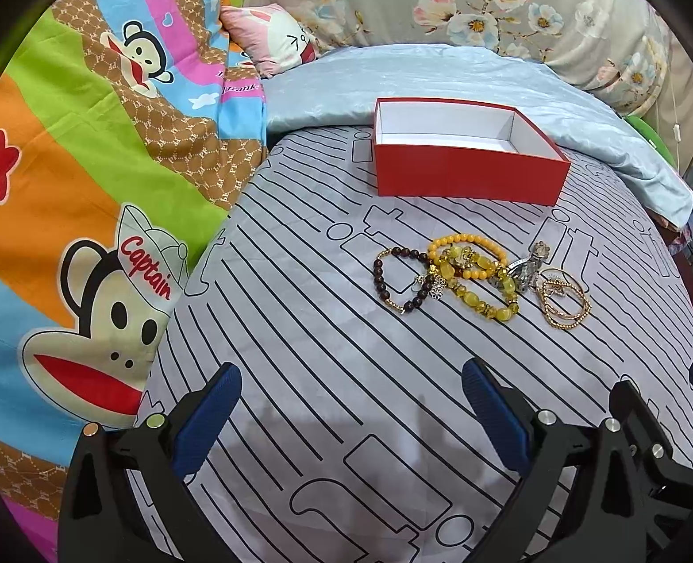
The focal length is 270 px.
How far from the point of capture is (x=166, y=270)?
0.257 metres

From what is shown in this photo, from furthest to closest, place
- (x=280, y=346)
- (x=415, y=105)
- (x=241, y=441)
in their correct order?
1. (x=415, y=105)
2. (x=280, y=346)
3. (x=241, y=441)

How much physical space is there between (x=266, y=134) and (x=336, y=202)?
10.13 inches

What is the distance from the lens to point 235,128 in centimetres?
41.2

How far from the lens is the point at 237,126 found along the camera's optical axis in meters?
0.412

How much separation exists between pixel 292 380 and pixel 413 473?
0.360 ft

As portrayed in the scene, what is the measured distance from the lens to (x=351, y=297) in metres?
0.225

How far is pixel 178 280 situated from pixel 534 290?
1.235 ft

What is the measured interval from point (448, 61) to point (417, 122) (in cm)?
63.5

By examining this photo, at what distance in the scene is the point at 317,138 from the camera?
0.412 meters

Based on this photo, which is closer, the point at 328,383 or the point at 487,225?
the point at 328,383

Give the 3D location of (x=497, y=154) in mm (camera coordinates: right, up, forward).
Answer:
(152, 129, 223)

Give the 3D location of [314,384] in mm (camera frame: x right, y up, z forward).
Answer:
(-23, -75, 187)

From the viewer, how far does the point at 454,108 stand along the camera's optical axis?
338 millimetres

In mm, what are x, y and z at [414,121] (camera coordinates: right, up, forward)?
(107, 254, 370)

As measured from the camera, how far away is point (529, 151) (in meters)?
0.300

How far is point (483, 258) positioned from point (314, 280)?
152mm

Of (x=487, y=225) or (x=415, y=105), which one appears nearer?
(x=487, y=225)

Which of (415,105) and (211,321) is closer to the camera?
(211,321)

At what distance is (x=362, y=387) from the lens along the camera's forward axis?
182 mm

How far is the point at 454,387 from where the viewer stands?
0.171 metres

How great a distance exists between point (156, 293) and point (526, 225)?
0.408 meters

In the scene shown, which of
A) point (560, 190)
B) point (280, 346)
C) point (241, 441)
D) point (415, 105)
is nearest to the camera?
point (241, 441)
